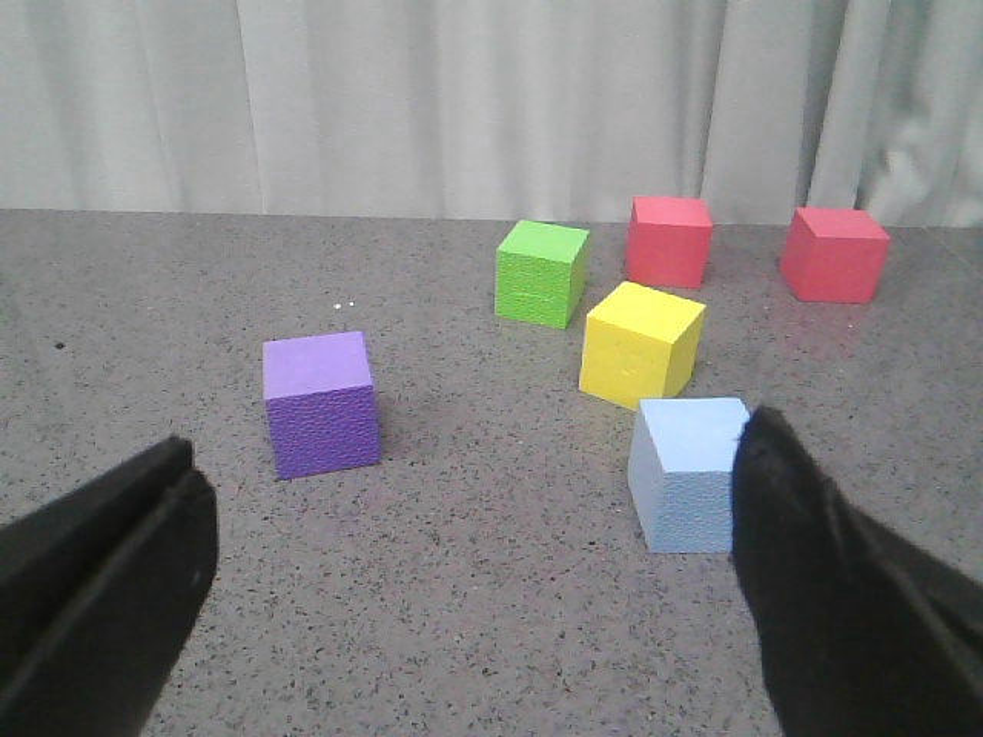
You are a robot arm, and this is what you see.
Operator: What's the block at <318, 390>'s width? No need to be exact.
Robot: 6 centimeters
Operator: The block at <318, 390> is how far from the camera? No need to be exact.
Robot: 42 centimeters
